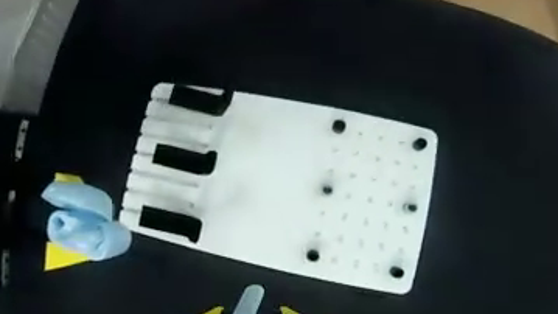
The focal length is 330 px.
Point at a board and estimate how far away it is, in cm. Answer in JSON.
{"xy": [302, 181], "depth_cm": 29.9}
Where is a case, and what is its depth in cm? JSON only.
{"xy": [86, 219], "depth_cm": 16.8}
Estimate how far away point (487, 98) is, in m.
0.285
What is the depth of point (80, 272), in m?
0.328
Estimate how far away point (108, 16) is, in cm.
35.8
